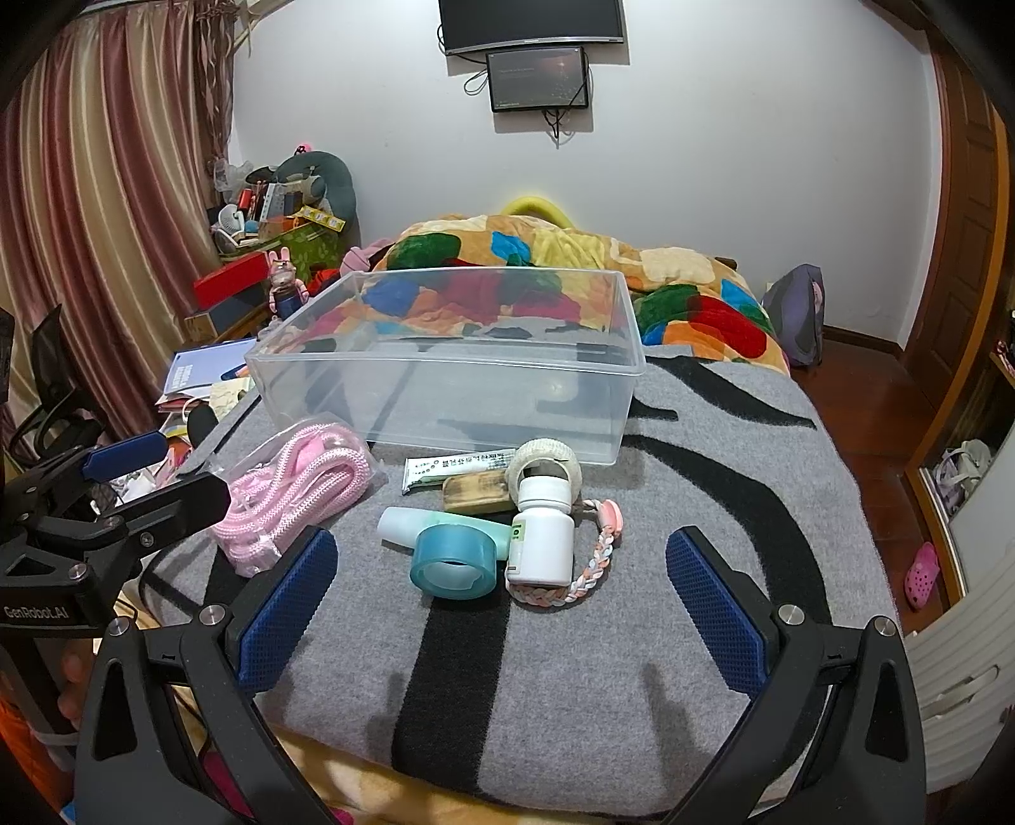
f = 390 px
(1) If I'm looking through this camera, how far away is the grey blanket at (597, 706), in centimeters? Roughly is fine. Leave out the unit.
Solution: 13
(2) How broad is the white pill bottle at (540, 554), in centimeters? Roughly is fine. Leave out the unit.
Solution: 3
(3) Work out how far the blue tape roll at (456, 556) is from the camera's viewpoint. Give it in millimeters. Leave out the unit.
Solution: 154
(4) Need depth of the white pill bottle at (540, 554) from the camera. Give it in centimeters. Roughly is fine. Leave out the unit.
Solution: 16
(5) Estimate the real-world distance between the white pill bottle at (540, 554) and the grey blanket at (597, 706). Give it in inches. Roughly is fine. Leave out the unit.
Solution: 3
